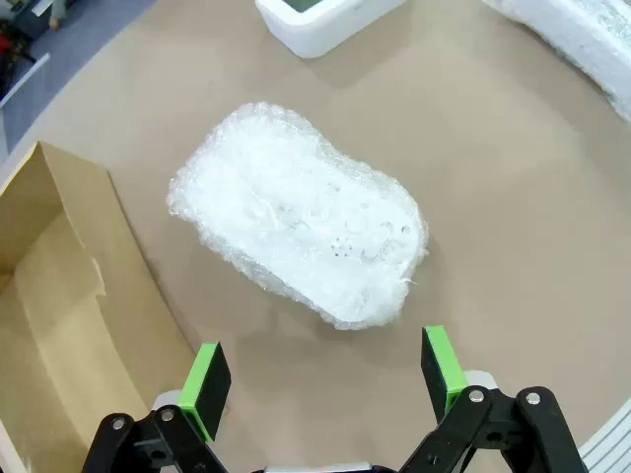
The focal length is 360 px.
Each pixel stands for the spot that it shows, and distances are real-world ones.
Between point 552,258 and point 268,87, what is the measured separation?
0.258 m

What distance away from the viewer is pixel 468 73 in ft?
0.811

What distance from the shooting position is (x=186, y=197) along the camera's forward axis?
0.196m

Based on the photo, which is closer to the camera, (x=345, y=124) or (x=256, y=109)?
(x=256, y=109)

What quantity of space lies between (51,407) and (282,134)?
0.339m

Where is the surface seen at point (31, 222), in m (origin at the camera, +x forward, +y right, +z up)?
(0.265, -0.275, 0.019)

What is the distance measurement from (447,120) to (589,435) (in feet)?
0.927

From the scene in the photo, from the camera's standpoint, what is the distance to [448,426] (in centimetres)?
8.2

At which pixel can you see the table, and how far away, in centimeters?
(513, 197), 23.3 centimeters

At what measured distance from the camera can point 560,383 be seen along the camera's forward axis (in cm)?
21.2

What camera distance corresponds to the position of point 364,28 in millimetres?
265

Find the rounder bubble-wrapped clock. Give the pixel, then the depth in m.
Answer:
(301, 211), 0.192 m

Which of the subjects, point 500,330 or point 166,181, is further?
point 166,181

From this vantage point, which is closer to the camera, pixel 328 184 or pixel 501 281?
pixel 328 184

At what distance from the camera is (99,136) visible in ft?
0.981

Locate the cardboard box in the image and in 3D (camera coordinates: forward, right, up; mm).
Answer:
[59, 297], at (284, -252, -53)

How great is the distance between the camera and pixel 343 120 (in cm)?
25.9

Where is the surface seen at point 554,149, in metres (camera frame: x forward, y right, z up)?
(0.230, 0.185, 0.073)

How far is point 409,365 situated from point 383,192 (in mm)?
122

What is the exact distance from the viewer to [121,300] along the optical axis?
0.210 m
